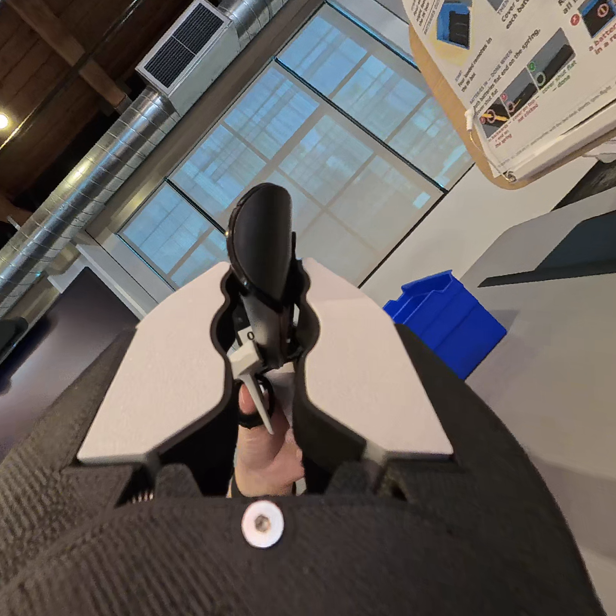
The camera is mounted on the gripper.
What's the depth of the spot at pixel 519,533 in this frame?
approximately 6 cm
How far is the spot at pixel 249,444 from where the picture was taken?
approximately 30 cm
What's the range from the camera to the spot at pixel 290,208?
approximately 12 cm
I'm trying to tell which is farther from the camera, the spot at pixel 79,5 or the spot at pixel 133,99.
the spot at pixel 133,99
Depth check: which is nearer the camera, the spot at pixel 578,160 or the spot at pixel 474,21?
the spot at pixel 474,21
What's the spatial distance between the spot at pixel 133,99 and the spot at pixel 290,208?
approximately 346 cm
